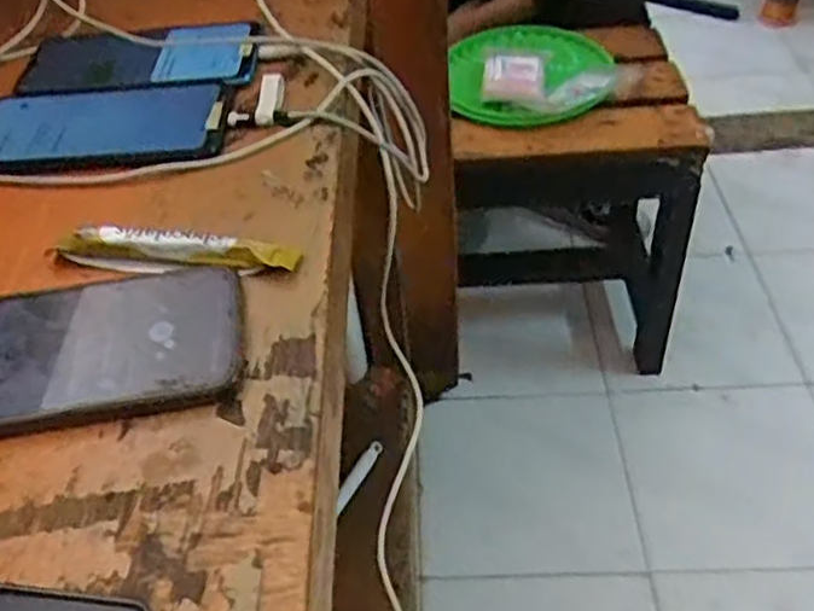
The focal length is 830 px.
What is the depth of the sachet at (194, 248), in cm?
42.2
